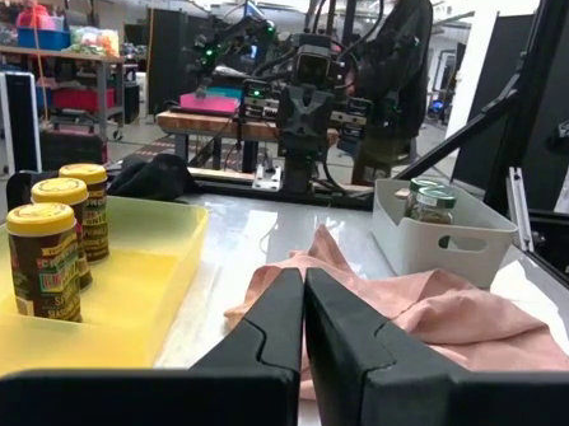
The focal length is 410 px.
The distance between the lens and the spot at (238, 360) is 5.9 cm.
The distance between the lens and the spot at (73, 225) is 33.4 cm.
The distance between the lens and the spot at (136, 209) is 51.0 cm.
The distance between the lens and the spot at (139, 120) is 537.4 cm.
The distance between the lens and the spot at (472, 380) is 3.6 cm.
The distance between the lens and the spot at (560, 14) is 67.4 cm.
